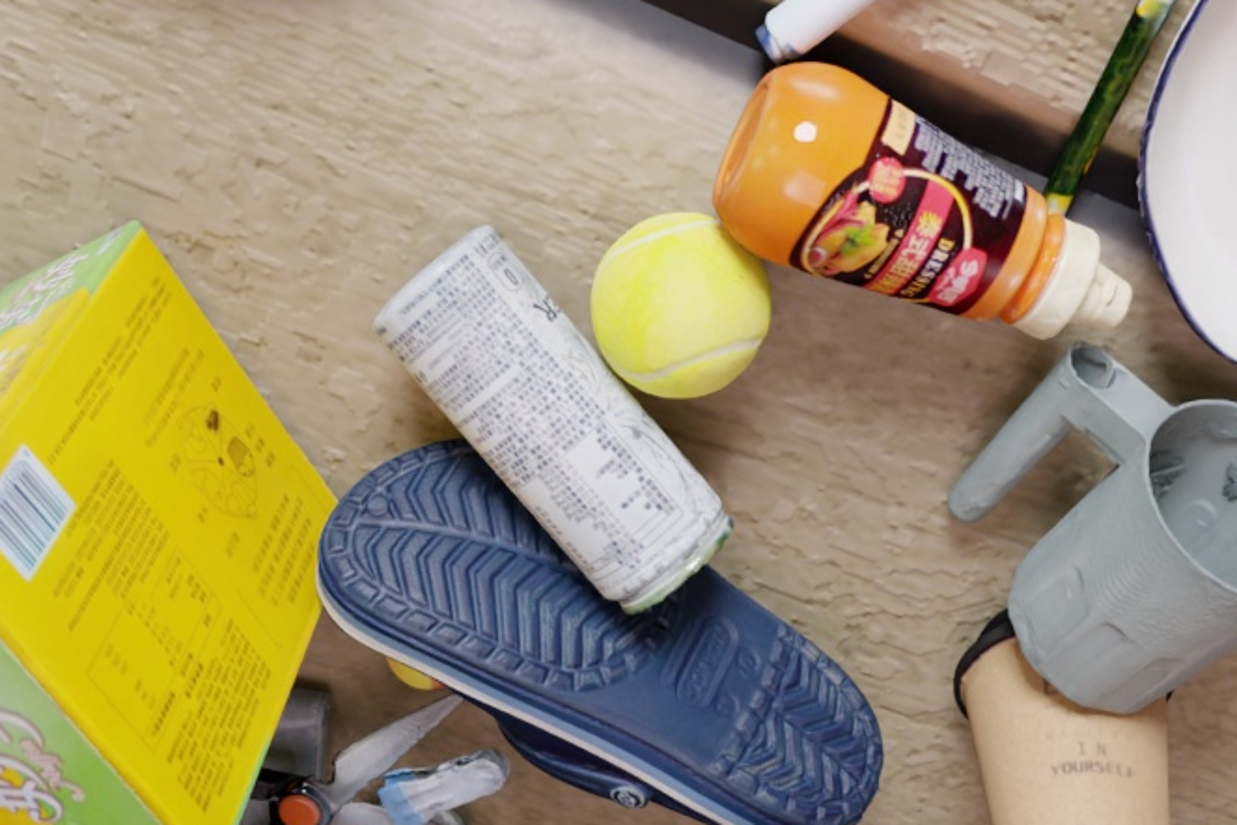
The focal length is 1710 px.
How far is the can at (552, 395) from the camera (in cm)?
63.6
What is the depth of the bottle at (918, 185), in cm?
58.7
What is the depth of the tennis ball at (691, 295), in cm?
61.6
